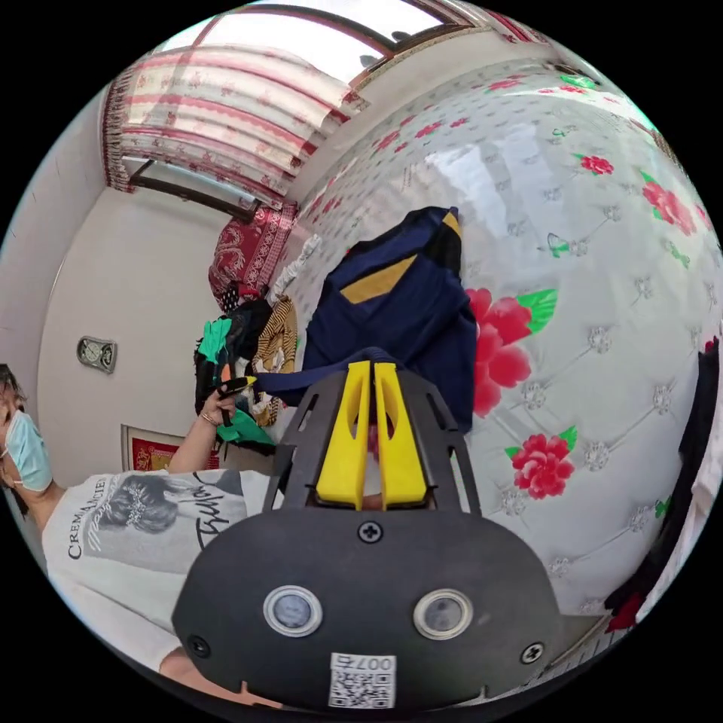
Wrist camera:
how far behind pixel (x=449, y=359), depth-wise, is the point at (x=398, y=316), in m? Answer in a sentence. Answer: Depth-wise, the point at (x=398, y=316) exceeds pixel (x=449, y=359) by 0.095 metres.
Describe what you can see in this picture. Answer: A gripper with yellow fingers is in front of a navy garment with mustard-coloured panels on a white surface with red flowers, while a person in a face mask and white printed T-shirt is at the left near a pile of clothes and a curtained window.
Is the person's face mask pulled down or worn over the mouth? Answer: Worn over the mouth
Need depth of pixel (x=475, y=309) from the camera. Use m. Answer in a sentence. Answer: The camera is separated from pixel (x=475, y=309) by 0.287 metres.
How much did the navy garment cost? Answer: I can't tell its price from the photo.
